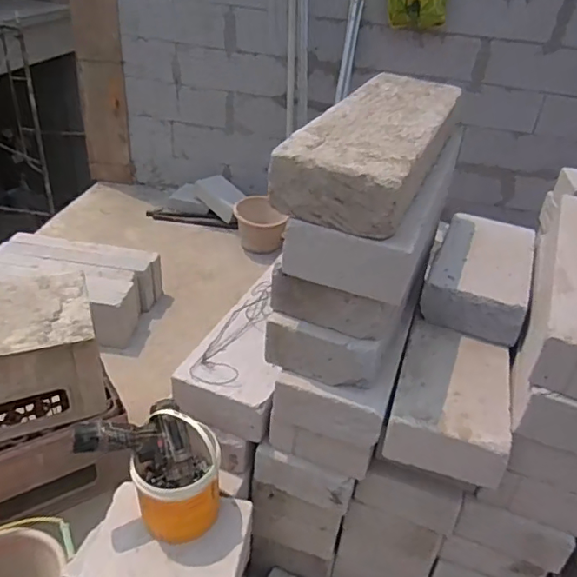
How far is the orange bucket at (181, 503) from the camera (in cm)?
97.4
